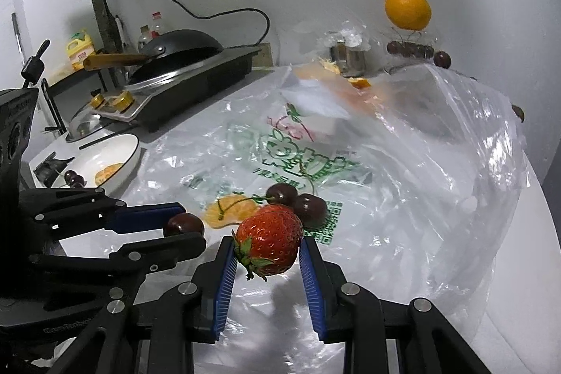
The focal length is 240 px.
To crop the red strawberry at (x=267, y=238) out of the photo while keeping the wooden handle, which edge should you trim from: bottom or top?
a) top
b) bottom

b) bottom

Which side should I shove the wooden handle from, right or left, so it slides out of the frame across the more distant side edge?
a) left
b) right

a) left

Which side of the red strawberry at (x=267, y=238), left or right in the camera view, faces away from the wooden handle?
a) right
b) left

a) right

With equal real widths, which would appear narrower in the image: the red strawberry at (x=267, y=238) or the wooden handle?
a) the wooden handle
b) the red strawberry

a) the wooden handle

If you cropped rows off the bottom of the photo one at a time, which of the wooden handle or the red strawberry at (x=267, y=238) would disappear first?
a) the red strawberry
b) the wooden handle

a) the red strawberry

